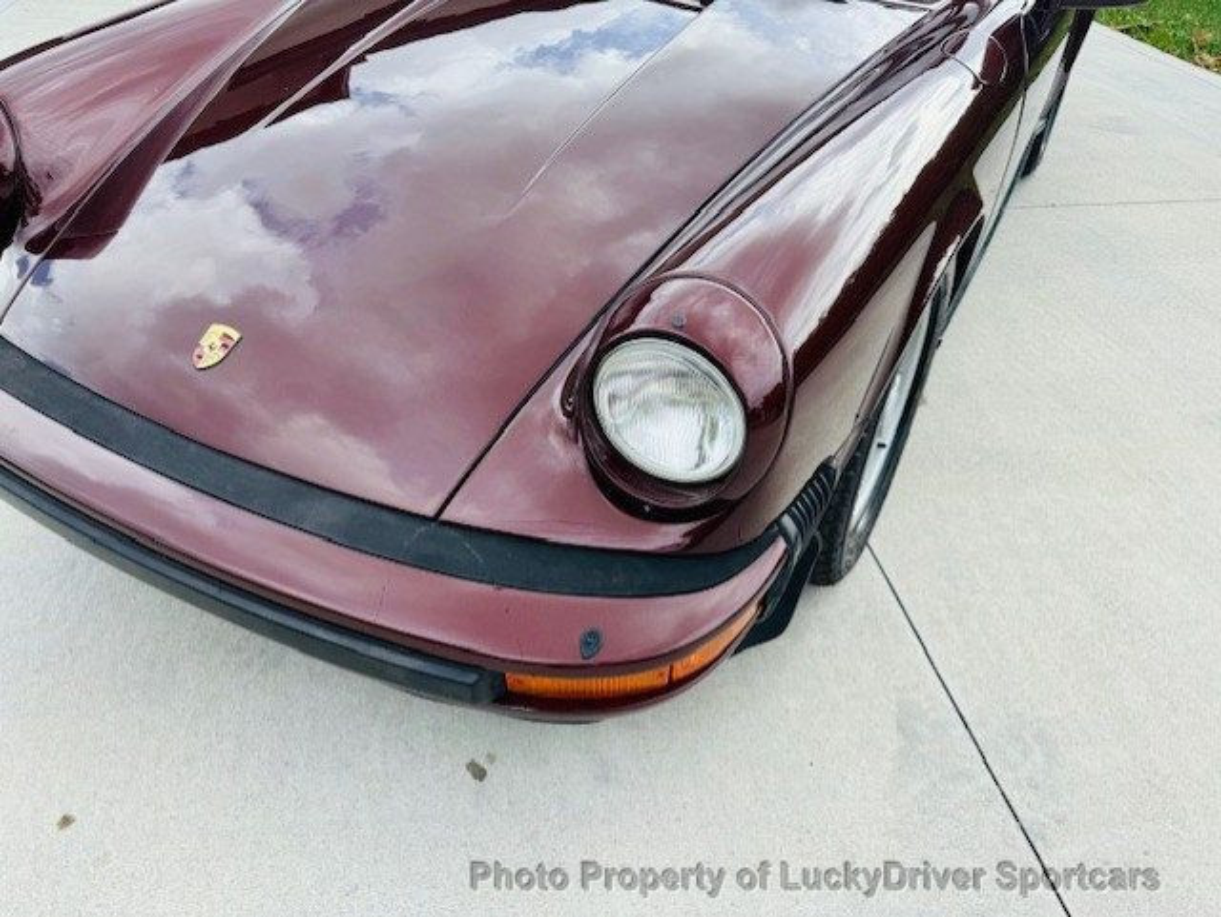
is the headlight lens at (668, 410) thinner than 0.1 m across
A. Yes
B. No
B

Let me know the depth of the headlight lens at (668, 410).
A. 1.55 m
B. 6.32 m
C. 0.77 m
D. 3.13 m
A

